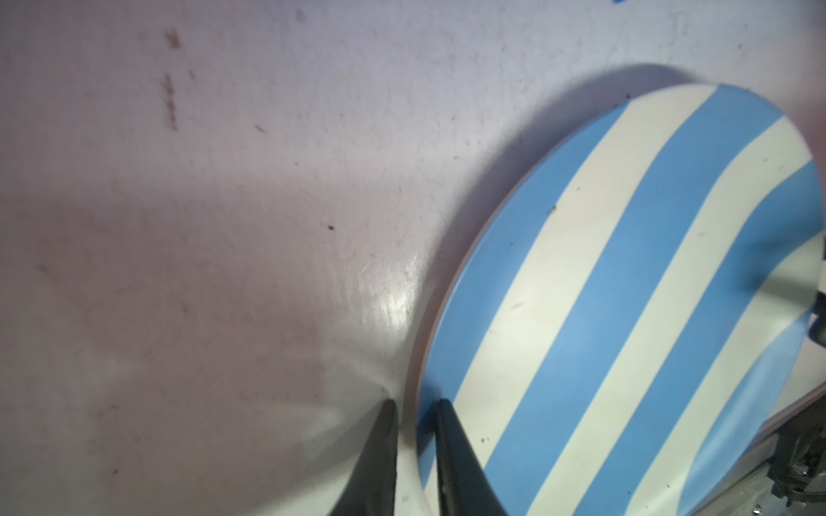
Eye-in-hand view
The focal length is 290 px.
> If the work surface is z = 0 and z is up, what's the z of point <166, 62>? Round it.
0 inches
